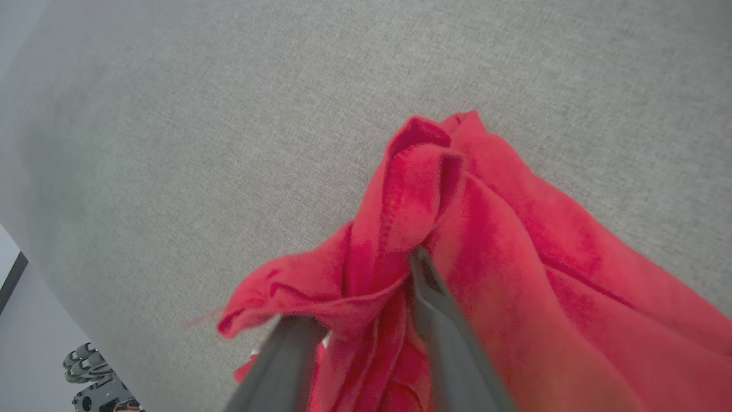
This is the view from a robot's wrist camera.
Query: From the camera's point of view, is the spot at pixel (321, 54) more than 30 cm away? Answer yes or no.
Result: no
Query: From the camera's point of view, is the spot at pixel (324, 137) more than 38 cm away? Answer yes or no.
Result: no
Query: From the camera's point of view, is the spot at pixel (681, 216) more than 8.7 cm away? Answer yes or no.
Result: yes
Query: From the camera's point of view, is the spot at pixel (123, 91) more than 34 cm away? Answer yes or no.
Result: no
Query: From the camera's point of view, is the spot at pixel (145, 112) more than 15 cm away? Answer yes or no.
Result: yes
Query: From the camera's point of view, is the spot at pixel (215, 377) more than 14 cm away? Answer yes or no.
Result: yes
